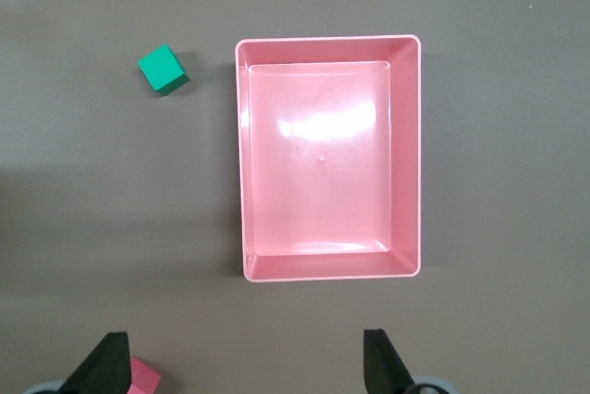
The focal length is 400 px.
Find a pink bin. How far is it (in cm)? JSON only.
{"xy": [245, 159], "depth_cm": 58.0}
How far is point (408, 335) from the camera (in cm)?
65.2
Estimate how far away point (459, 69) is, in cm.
60.7
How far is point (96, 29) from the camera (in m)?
0.604
